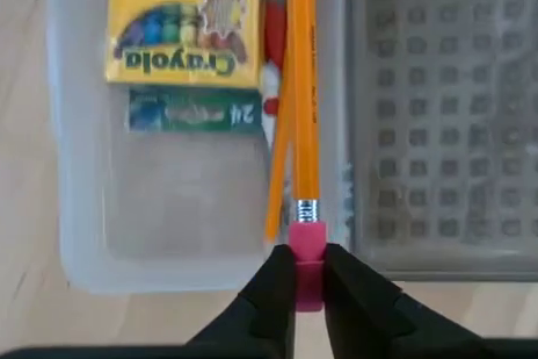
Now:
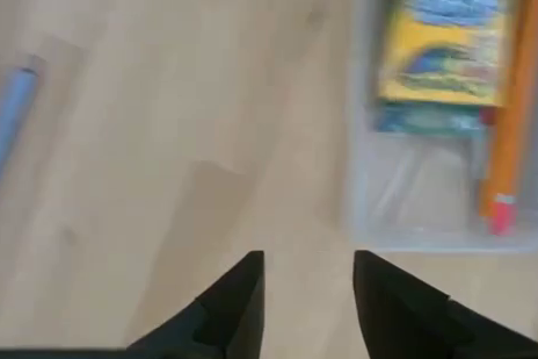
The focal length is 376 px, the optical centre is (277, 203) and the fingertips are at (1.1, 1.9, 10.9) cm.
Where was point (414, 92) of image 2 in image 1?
[147, 73]
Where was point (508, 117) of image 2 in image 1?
[287, 105]
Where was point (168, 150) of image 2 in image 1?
out of view
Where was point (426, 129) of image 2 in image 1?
[193, 125]
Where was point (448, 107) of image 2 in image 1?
[207, 92]
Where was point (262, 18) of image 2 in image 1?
out of view
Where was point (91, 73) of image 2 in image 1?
out of view
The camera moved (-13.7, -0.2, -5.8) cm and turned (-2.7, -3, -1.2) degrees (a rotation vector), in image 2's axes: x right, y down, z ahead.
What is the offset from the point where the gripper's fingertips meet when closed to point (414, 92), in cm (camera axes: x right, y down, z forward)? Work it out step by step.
Match in image 1: (147, 73)
Lens distortion: small
Without the rotation = (147, 73) rotated by (2.7, 3, 1.2) degrees = (170, 53)
Parallax in x = 170 - 414 = -244 px
Pixels from centre = 170 - 277 = -107 px
Depth = (focal length × move right - pixels from centre × move ahead) / parallax = (376 × (-13.7) - (-107) × (-5.8)) / (-244) = (-5151.2 - 620.6) / (-244) = -5771.8 / (-244) = 23.7 cm
Right of the camera = (x - centre x) × depth / focal length = (414 - 277) × 23.7 / 376 = 8.6 cm
Down from the camera = (y - centre y) × depth / focal length = (92 - 203) × 23.7 / 376 = -7.0 cm
Offset = (right, down, depth) - fingertips = (8.6, -7.0, 23.7) - (1.1, 1.9, 10.9) = (7.5, -8.9, 12.8) cm
Between the fingers? no
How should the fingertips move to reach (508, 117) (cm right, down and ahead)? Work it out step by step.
Match in image 1: (287, 105)
Lens distortion: small
Without the rotation = (287, 105) rotated by (2.7, 3, 1.2) degrees = (309, 86)
Parallax in x = 309 - 508 = -199 px
Pixels from centre = 309 - 277 = 32 px
Depth = (focal length × move right - pixels from centre × move ahead) / parallax = (376 × (-13.7) - 32 × (-5.8)) / (-199) = (-5151.2 - (-185.6)) / (-199) = -4965.6 / (-199) = 25.0 cm
Right of the camera ≈ 15.6 cm
Down from the camera ≈ -5.7 cm
Offset = (right, down, depth) - fingertips = (15.6, -5.7, 25.0) - (1.1, 1.9, 10.9) = (14.5, -7.6, 14.1) cm
Between the fingers? no
